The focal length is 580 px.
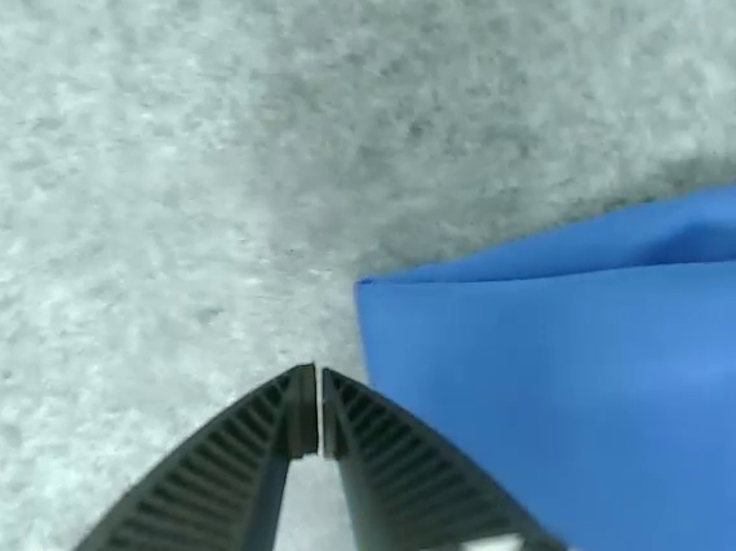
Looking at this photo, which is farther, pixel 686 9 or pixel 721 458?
pixel 721 458

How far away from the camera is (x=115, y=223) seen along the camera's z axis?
161 millimetres

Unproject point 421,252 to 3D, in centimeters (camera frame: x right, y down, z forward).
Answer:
(1.5, -0.6, 16.2)

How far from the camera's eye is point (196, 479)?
9.3cm

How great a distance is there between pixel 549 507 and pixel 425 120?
0.389 ft

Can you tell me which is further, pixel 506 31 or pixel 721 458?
pixel 721 458

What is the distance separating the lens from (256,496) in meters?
0.091

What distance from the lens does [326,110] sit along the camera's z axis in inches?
6.10

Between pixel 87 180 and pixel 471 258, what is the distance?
10.8 cm

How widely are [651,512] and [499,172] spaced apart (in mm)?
112

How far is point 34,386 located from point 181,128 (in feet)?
0.290

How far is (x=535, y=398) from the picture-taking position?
0.168m

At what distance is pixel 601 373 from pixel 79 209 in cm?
15.3

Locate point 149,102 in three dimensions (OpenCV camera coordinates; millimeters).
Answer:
(-58, -46, 154)

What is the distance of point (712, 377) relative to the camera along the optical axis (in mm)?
166

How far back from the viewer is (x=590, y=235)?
15.9 centimetres

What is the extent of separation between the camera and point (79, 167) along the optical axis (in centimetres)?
15.8

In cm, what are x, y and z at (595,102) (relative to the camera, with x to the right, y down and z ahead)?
(5.9, -4.5, 15.5)

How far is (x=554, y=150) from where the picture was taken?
157mm
